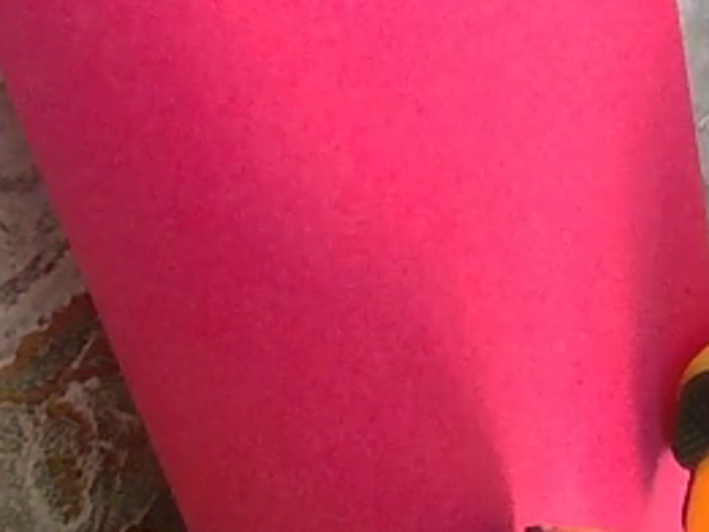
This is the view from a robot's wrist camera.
### In the actual world, the surface at 20,481 is how far from the surface at 20,446 in millimetres? Use a full sentence.
The segment joining the surface at 20,481 and the surface at 20,446 has a length of 3 mm.

### In the actual world, the surface at 101,422 is how far from the surface at 615,101 in millimetres? Use a full sentence.
The segment joining the surface at 101,422 and the surface at 615,101 has a length of 63 mm.

### In the actual world, the surface at 435,365 is how far from the surface at 245,454 in millimetres? Use a full sentence.
The segment joining the surface at 435,365 and the surface at 245,454 has a length of 18 mm.

### How far is the surface at 101,422 from me, looking through this camera in millimetres? Use a full sentence.
In camera coordinates, the surface at 101,422 has a depth of 89 mm.

### What distance separates the surface at 435,365 from the camera in millimetres? Use a full sentence.
The estimated depth of the surface at 435,365 from the camera is 88 mm.

### Does the surface at 245,454 lie farther from the camera than the surface at 615,101?
nope

### Report the depth value at the surface at 20,446. Use millimetres. Tell me briefly.
The surface at 20,446 sits 84 mm from the camera.

